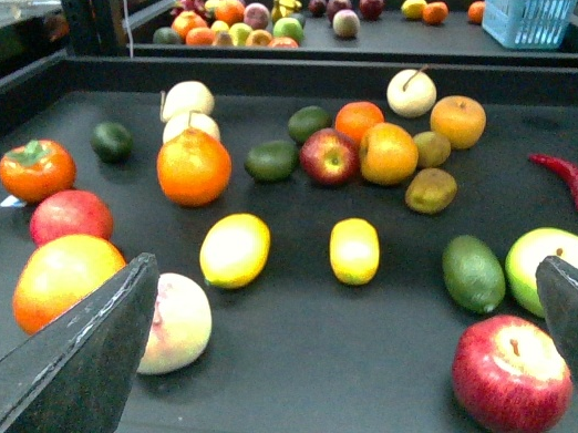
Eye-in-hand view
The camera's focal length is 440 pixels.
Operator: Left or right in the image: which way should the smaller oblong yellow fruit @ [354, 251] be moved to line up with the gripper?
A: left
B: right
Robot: A
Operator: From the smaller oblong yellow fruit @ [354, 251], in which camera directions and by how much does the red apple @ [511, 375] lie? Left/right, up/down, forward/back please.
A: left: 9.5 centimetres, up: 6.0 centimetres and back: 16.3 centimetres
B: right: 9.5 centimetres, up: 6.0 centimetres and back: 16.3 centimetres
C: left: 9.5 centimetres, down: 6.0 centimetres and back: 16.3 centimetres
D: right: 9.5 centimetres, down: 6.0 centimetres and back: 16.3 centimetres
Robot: D
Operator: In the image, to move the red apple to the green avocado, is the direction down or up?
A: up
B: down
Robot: A
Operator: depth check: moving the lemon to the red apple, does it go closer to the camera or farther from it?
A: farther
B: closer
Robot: B
